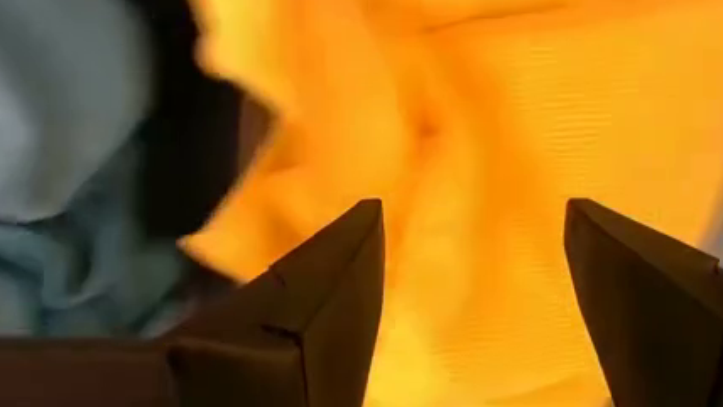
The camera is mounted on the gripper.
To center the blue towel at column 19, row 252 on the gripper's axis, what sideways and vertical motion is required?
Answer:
Left 19.0 cm / down 7.3 cm.
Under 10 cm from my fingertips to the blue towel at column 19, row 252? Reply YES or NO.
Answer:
NO.
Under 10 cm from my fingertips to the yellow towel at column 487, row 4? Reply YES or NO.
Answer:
YES.
